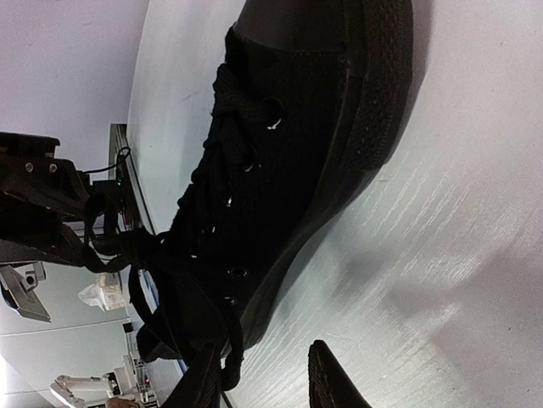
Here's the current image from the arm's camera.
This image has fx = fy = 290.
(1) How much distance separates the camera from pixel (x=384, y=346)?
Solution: 0.103 meters
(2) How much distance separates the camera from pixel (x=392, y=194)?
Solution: 0.099 meters
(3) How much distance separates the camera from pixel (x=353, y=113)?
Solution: 0.079 meters
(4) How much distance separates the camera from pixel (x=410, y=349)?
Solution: 0.093 meters
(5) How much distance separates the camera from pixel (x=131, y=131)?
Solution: 0.542 meters
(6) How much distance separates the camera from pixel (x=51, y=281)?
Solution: 1.219 meters
